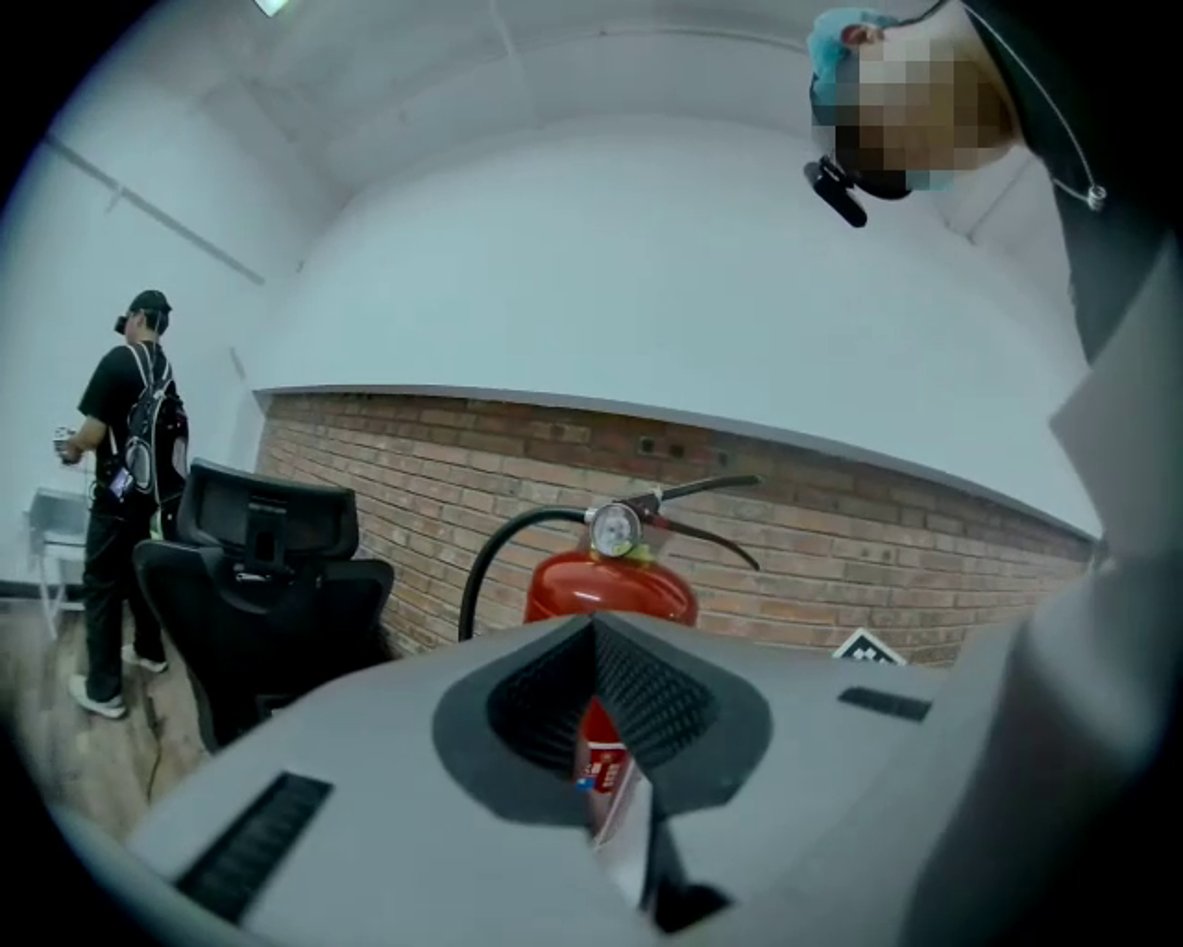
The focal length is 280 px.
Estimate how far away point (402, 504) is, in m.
0.82
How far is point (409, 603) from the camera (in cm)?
76.7
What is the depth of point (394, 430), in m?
0.88
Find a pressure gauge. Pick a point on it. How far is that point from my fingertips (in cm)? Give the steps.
Where the fingertips would meet: pixel (609, 602), depth ≈ 11.0 cm
Pressure gauge: pixel (614, 524), depth ≈ 19.1 cm
Forward = object depth − fingertip depth = 19.1 − 11.0 = 8.1 cm
Right of the fingertips ≈ 0.9 cm
Down from the fingertips ≈ -1.9 cm
Distance = √(forward² + right² + down²) = √(8.1² + 0.9² + (-1.9)²) = 8.4 cm
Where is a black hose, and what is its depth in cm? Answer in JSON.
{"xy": [544, 515], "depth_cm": 23.5}
